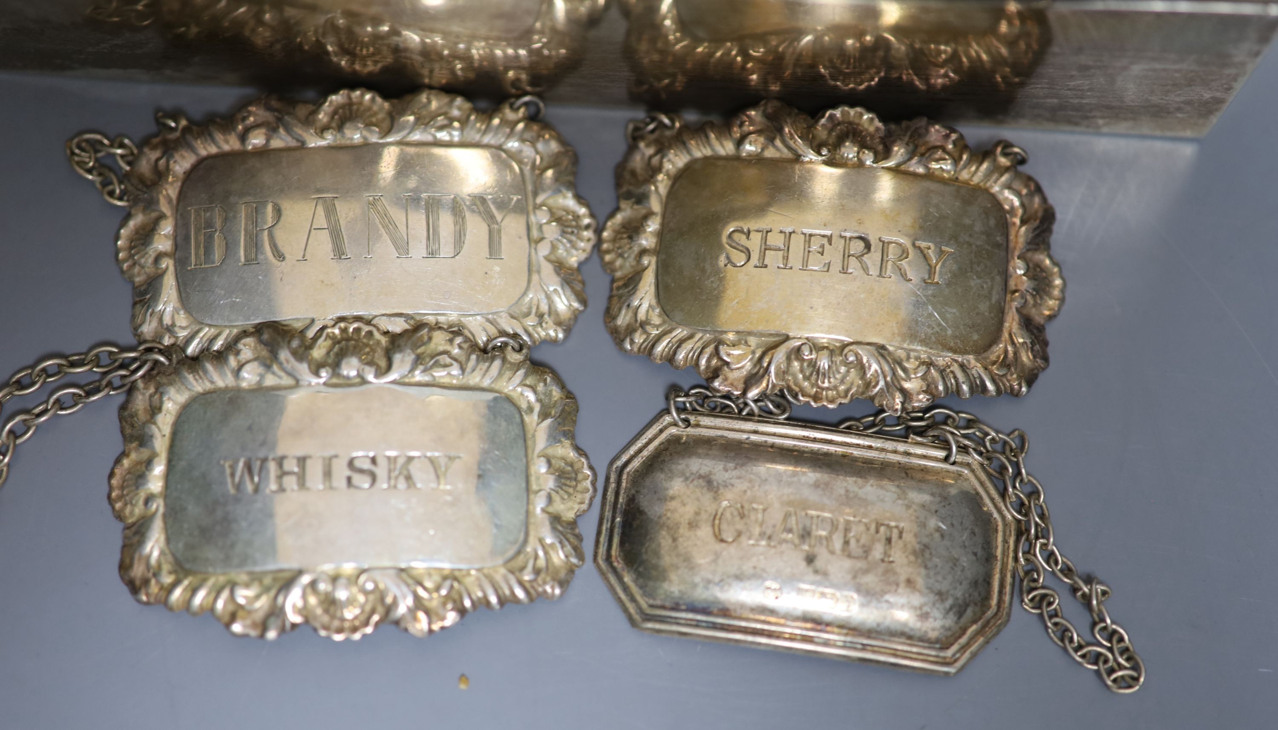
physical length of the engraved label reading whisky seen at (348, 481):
5.5cm
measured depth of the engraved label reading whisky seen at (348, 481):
14.2cm
